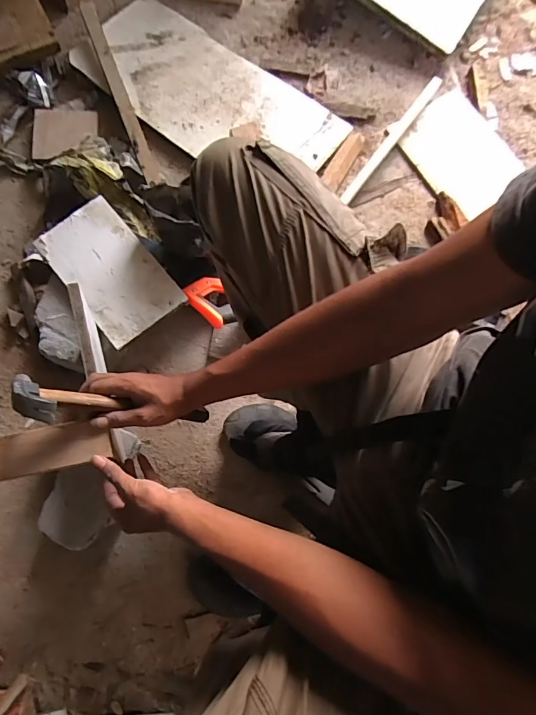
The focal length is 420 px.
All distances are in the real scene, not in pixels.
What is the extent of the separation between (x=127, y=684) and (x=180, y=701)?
0.088m

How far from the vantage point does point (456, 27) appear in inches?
51.32

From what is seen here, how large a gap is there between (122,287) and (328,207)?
370 millimetres

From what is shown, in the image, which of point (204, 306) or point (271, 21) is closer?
point (204, 306)

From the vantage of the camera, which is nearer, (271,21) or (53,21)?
(53,21)

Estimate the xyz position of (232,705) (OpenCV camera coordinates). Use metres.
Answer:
(-0.032, 0.289, 0.306)

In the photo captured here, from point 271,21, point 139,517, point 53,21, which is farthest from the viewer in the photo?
point 271,21

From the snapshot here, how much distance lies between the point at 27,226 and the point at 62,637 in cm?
74.5

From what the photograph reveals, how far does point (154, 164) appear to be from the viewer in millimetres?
874

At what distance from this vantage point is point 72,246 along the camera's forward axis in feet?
2.325

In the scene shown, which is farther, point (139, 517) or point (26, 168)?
point (26, 168)

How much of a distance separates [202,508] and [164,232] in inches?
17.19

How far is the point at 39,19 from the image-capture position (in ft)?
2.905

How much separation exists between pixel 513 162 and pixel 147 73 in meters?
0.791

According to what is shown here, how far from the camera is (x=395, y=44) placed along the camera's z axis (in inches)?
41.48

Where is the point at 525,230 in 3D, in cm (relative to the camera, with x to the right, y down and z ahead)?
(14.4, -6.8, 29.4)

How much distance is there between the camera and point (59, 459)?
1.497 ft

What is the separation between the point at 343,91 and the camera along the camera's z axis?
3.361ft

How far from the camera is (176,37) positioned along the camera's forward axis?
0.977m

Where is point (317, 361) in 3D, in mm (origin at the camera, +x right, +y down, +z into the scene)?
(40, 12, 439)

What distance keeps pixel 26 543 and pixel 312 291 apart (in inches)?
23.63

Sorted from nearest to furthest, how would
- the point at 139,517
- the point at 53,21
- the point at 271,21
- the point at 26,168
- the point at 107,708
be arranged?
the point at 139,517 → the point at 107,708 → the point at 26,168 → the point at 53,21 → the point at 271,21

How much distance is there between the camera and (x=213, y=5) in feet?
3.344
